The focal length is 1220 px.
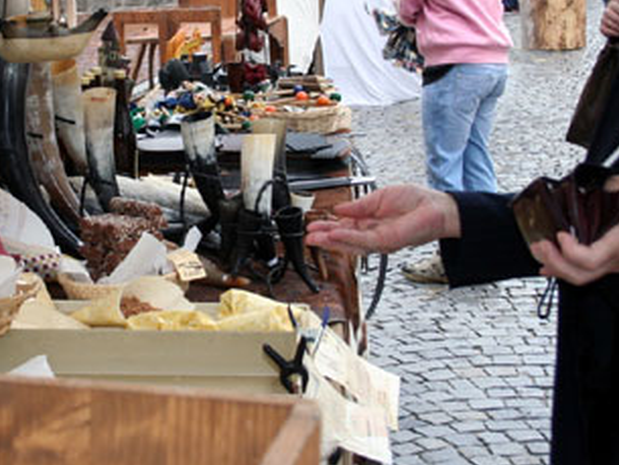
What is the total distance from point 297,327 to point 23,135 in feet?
3.12

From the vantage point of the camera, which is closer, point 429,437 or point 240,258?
point 240,258

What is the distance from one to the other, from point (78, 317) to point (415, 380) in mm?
2558

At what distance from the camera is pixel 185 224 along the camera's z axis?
3.11 m

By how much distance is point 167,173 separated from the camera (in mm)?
4069

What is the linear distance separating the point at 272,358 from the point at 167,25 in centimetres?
538

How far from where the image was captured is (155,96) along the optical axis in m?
5.62

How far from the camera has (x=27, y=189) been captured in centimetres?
278

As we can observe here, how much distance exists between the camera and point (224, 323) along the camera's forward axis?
2200 millimetres

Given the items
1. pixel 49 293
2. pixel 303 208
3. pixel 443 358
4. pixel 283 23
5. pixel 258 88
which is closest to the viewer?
pixel 49 293

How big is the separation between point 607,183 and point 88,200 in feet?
5.64

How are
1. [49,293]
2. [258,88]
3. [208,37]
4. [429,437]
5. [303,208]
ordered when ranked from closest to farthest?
[49,293] < [303,208] < [429,437] < [258,88] < [208,37]

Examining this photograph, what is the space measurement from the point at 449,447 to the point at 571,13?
10.4 m

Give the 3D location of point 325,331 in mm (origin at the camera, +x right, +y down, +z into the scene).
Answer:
(28, 182, 2267)

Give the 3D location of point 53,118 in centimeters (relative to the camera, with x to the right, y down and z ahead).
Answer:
(-64, -28, 300)

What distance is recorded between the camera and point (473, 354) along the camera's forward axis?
4939 millimetres

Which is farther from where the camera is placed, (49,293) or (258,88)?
(258,88)

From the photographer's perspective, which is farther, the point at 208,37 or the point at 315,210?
the point at 208,37

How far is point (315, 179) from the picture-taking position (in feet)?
12.4

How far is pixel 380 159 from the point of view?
827cm

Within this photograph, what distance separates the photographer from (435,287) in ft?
19.1

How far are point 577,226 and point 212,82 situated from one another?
4424 millimetres

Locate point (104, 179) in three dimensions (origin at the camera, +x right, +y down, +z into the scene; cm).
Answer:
(-53, -14, 313)
